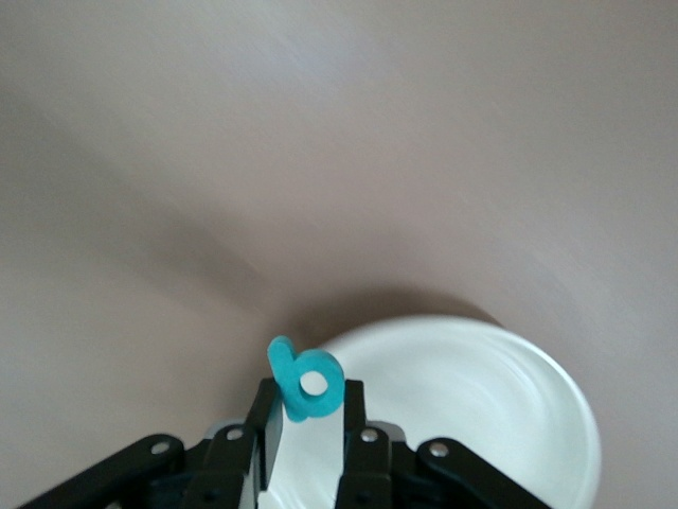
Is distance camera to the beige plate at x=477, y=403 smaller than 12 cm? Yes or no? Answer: No
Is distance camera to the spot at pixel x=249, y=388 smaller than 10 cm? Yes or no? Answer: No
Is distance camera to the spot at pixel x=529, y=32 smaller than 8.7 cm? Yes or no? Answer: No
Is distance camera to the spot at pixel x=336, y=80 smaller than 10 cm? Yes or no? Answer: No
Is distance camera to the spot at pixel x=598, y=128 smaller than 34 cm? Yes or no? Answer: Yes
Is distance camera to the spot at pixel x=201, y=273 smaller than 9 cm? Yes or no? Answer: No
